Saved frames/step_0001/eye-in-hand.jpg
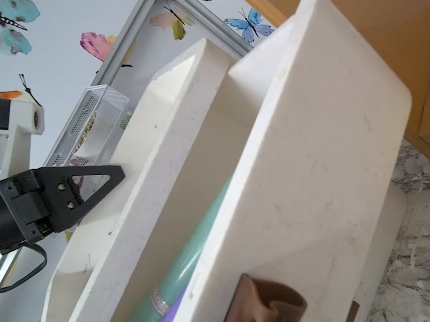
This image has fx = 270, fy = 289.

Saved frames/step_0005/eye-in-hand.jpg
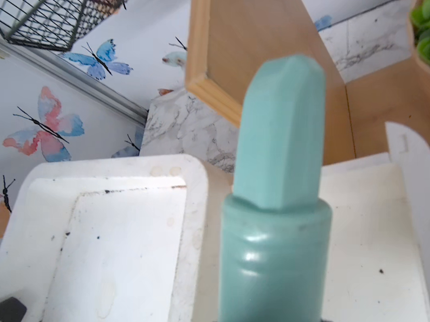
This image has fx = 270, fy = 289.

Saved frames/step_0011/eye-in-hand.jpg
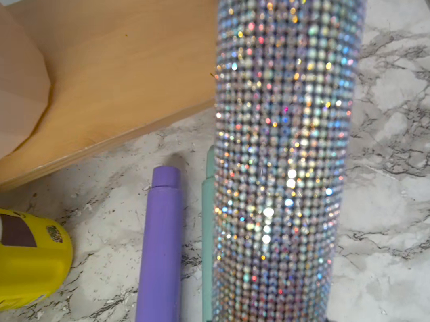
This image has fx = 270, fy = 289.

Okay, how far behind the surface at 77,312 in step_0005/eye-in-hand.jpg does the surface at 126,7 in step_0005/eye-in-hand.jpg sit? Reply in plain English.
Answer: The distance from the camera to the surface at 126,7 in step_0005/eye-in-hand.jpg exceeds that to the surface at 77,312 in step_0005/eye-in-hand.jpg by 31.2 cm.
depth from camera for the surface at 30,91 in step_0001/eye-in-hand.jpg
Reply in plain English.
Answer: From the lens, the surface at 30,91 in step_0001/eye-in-hand.jpg is about 71.0 cm away.
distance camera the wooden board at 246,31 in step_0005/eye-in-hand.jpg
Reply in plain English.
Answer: The camera depth at the wooden board at 246,31 in step_0005/eye-in-hand.jpg is 13.8 cm.
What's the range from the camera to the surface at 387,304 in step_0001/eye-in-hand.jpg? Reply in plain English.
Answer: The camera is separated from the surface at 387,304 in step_0001/eye-in-hand.jpg by 23.5 cm.
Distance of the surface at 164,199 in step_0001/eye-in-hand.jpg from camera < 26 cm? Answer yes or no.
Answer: Yes.
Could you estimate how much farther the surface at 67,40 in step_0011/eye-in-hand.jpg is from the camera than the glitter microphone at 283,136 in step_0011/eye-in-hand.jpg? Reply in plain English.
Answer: Measured from the camera, the surface at 67,40 in step_0011/eye-in-hand.jpg sits behind the glitter microphone at 283,136 in step_0011/eye-in-hand.jpg by 19.4 cm.
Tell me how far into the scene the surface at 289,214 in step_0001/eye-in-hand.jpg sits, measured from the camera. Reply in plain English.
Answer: From where the picture was taken, the surface at 289,214 in step_0001/eye-in-hand.jpg is about 10.4 cm away.
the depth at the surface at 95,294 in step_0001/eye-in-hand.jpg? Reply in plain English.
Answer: Relative to the camera, the surface at 95,294 in step_0001/eye-in-hand.jpg sits at a depth of 18.5 cm.
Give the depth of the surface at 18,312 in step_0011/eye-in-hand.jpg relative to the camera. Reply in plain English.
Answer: The surface at 18,312 in step_0011/eye-in-hand.jpg is at a depth of 26.7 cm.
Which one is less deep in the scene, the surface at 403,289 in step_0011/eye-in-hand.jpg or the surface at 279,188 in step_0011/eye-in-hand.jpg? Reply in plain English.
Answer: The surface at 403,289 in step_0011/eye-in-hand.jpg and the surface at 279,188 in step_0011/eye-in-hand.jpg differ in depth, and the closer of them is the surface at 279,188 in step_0011/eye-in-hand.jpg.
